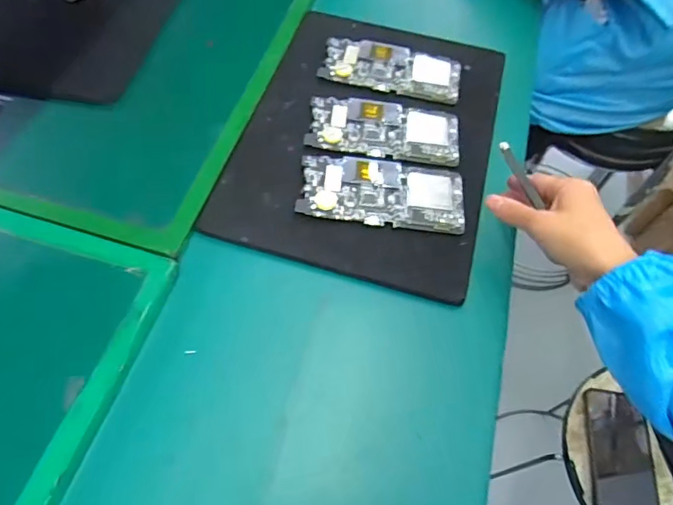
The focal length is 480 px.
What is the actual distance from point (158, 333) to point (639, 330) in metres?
0.343

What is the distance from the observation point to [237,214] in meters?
0.443

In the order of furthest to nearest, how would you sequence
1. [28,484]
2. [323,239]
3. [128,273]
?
[323,239] → [128,273] → [28,484]

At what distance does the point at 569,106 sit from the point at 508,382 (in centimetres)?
94.5

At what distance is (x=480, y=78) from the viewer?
566mm

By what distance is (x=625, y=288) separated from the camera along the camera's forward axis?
33.2 cm

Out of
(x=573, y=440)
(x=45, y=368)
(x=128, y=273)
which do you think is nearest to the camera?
(x=45, y=368)

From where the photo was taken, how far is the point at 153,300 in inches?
15.42

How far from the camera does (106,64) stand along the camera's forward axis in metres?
0.582

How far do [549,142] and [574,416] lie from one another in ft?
1.762

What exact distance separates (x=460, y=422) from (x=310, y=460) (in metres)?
0.119

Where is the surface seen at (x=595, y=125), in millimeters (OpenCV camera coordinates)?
(415, -204, 803)

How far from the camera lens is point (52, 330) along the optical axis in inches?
14.40

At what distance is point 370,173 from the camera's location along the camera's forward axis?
1.556ft

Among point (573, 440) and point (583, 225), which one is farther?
point (573, 440)

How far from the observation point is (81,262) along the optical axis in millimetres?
399

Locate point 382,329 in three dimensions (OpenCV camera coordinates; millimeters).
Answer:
(38, 65, 415)

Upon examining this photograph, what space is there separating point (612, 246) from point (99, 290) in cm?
39.7

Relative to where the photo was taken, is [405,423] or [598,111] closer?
[405,423]

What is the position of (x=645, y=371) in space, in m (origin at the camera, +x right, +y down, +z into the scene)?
(0.201, 0.077, 0.328)

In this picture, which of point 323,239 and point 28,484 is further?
point 323,239

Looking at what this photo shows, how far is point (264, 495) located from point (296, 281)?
0.170 m

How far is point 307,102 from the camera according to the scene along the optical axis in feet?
1.716
